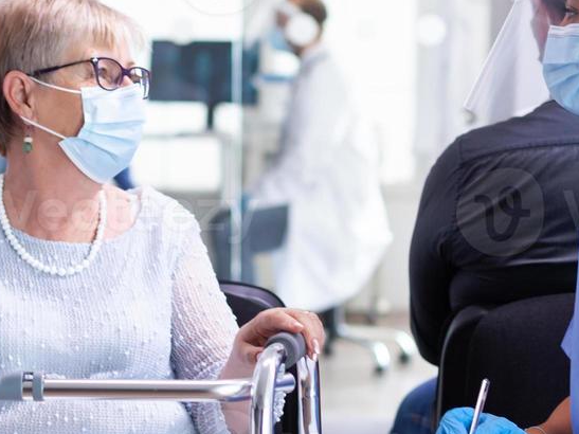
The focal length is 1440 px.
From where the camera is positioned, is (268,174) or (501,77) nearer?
(501,77)

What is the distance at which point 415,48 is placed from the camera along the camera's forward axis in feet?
14.9

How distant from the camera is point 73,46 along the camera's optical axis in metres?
1.84

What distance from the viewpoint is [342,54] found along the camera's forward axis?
15.0ft

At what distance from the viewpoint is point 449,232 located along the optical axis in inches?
85.5

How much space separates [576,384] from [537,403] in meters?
0.23

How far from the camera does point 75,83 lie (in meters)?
1.84

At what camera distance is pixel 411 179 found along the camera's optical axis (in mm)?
4635

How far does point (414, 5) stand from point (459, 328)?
2577mm

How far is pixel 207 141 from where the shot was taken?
4.53 m

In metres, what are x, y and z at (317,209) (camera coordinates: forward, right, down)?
(4.67, 0.09, -0.03)

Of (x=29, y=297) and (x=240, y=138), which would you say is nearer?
(x=29, y=297)

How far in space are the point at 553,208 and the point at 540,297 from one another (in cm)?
18

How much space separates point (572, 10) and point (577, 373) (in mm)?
432

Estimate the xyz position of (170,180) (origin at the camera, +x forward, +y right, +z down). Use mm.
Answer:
(4559, -375, -115)

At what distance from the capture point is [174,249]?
187 centimetres

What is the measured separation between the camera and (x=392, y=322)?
191 inches

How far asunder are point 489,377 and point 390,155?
2.72 meters

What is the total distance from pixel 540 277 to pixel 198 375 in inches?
22.4

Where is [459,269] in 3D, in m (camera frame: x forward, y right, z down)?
(2.21, 0.26, 0.08)
